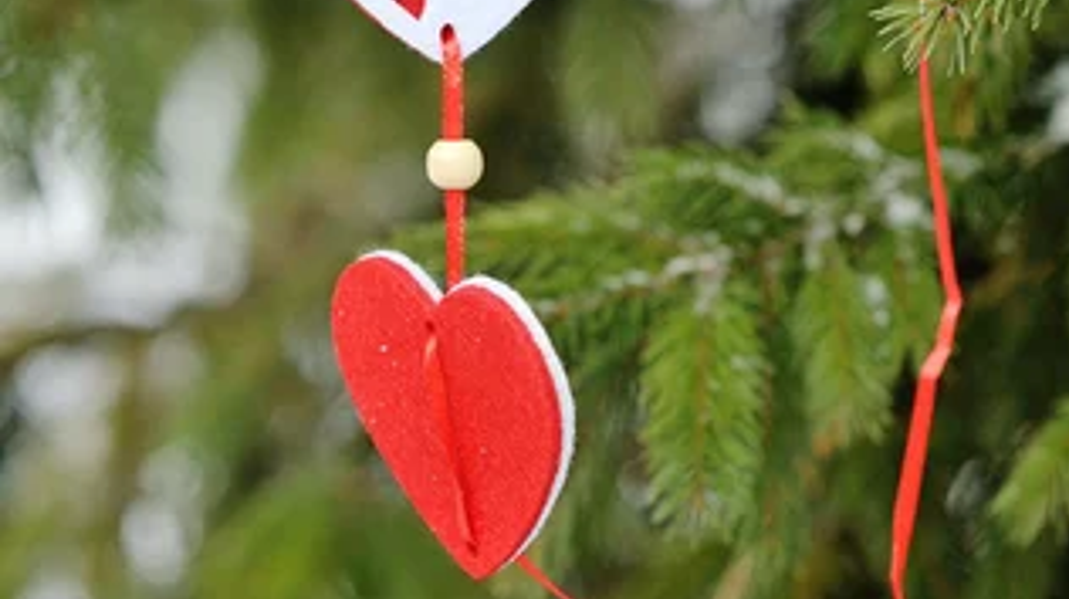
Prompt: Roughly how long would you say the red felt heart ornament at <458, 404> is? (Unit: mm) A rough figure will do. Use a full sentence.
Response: The estimated length of the red felt heart ornament at <458, 404> is 54 mm.

